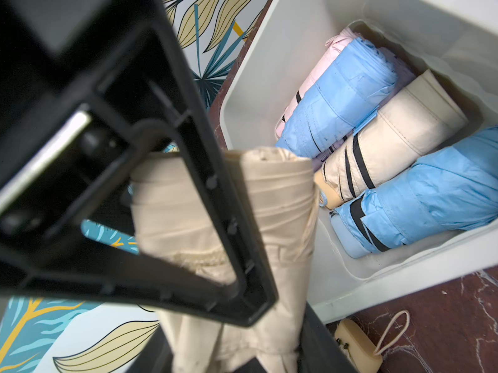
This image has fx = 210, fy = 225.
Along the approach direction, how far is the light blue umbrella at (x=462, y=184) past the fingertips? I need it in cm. 8.8 centimeters
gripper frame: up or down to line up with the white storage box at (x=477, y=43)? Up
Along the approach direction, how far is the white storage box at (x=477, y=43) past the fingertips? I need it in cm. 7.6 centimeters
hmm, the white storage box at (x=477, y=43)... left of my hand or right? Right
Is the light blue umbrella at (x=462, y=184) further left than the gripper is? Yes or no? No
